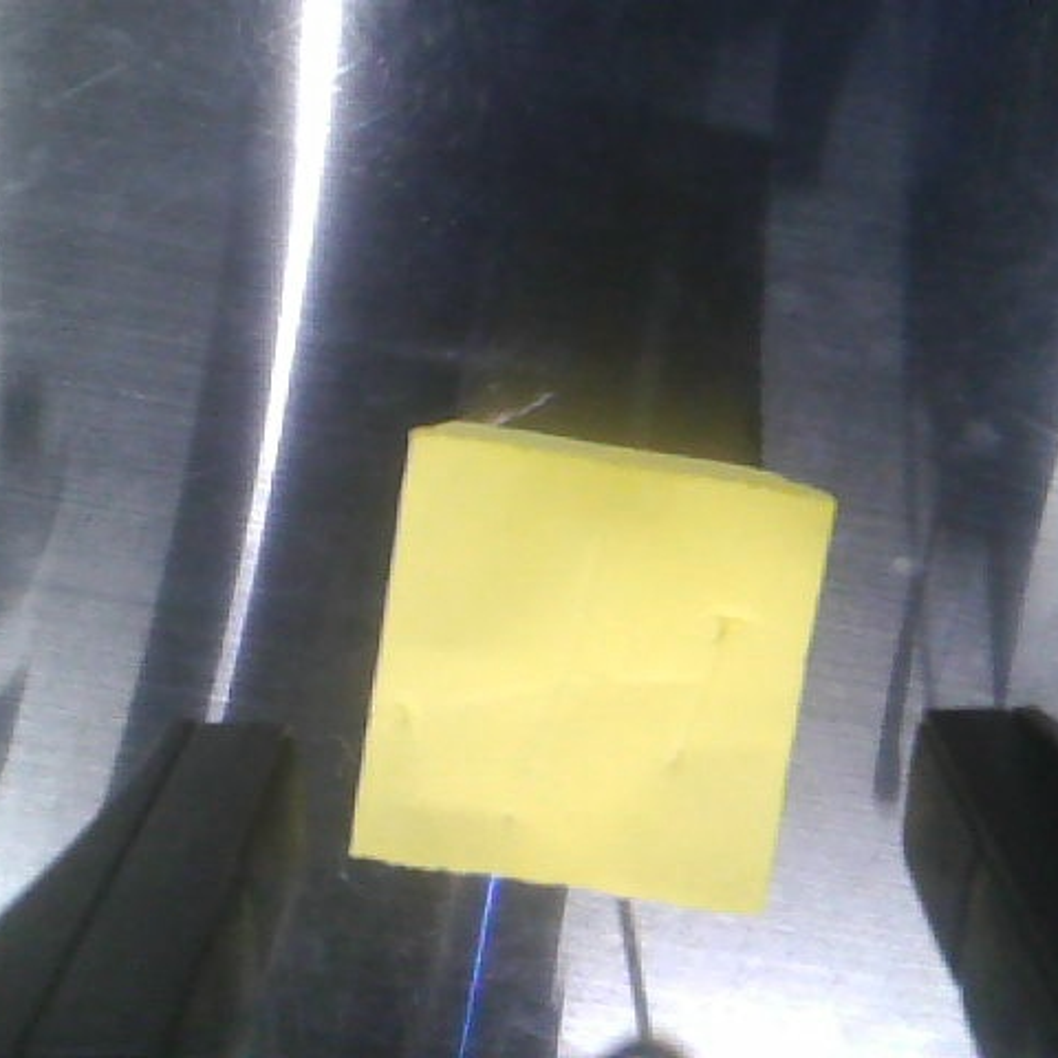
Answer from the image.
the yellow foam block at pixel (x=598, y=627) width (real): 5.2 centimeters.
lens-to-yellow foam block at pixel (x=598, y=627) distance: 13.2 centimeters.
